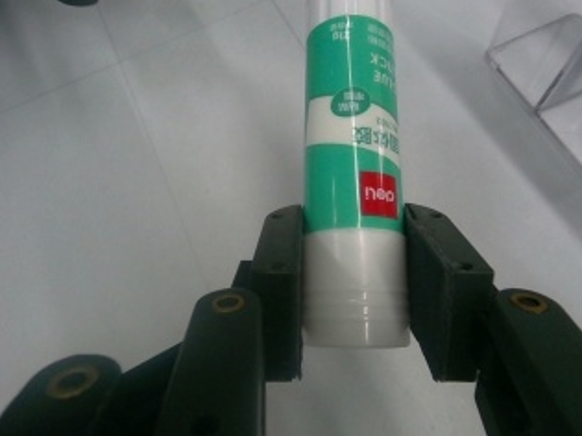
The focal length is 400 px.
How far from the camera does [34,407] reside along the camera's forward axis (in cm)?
5.3

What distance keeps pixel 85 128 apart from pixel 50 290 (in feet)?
0.27

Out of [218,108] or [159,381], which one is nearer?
[159,381]

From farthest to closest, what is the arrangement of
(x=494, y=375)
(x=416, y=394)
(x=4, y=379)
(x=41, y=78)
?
1. (x=41, y=78)
2. (x=4, y=379)
3. (x=416, y=394)
4. (x=494, y=375)

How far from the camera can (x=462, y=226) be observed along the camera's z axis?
0.17m

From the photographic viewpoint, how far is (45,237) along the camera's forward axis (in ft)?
0.63

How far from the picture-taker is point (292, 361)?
69mm

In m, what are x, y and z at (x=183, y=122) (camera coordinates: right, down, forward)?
(-0.053, -0.048, 0.206)

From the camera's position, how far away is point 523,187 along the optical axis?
0.555 ft

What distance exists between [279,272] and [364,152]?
0.03 m

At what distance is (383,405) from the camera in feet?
0.48

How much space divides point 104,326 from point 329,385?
3.82 inches

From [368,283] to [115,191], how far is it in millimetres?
159

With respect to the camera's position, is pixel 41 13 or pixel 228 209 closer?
pixel 228 209

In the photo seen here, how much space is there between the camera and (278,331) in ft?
0.23

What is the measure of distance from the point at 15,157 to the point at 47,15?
96 millimetres

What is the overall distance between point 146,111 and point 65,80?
0.181 ft

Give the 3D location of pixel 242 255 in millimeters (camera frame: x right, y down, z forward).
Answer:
(-20, 16, 176)

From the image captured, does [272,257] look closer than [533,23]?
Yes

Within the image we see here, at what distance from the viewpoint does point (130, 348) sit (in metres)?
0.17

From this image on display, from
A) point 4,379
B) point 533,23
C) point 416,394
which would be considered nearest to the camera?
point 416,394

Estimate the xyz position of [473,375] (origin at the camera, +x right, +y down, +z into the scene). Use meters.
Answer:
(0.033, 0.028, 0.070)

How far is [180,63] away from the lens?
0.722 ft
